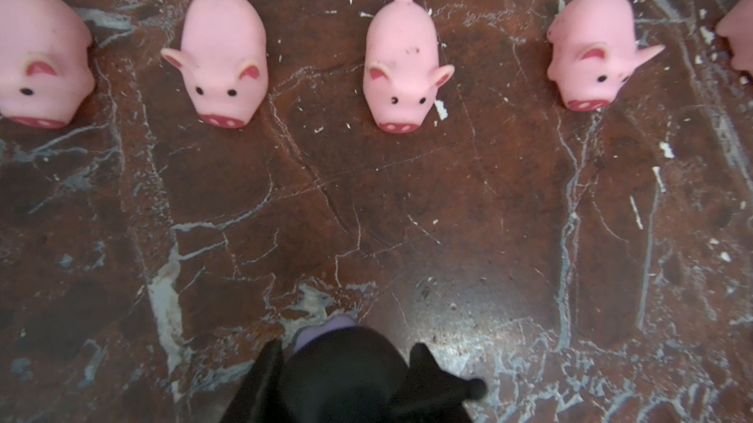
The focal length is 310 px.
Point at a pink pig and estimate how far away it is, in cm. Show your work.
Position in the image: (591, 34)
Endpoints: (561, 11), (624, 83)
Span in the image = sqrt((624 - 561)**2 + (83 - 11)**2) = 96 px
Real span ~ 4.0 cm
Distance from the camera = focal length * real span / span in the image = 310 * 4.0 / 96 = 12.9 cm
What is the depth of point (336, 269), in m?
0.131
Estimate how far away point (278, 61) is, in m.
0.138
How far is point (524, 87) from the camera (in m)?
0.150
